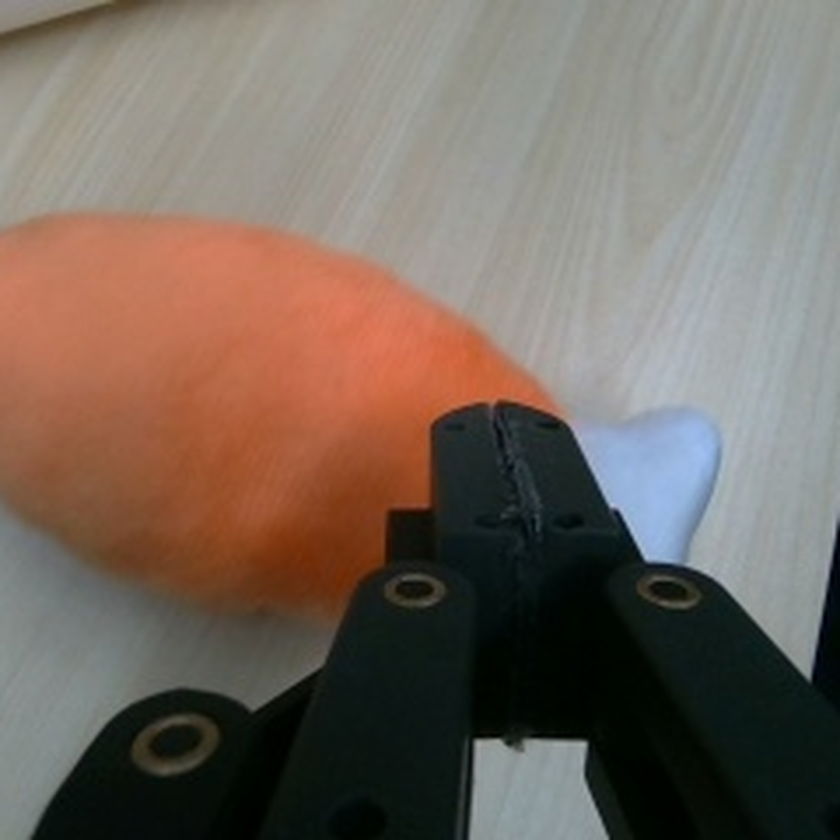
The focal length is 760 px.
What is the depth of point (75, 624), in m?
0.159
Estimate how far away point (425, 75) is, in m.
0.215
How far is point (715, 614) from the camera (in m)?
0.069
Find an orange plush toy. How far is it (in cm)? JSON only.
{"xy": [183, 376], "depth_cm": 12.9}
